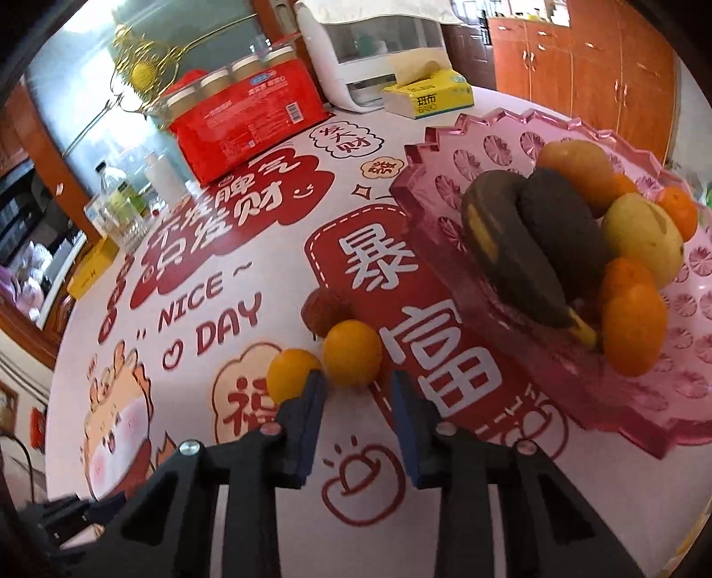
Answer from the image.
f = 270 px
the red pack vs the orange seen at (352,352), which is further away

red pack

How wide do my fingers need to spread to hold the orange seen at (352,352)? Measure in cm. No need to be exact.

3

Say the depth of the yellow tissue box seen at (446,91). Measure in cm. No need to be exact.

32

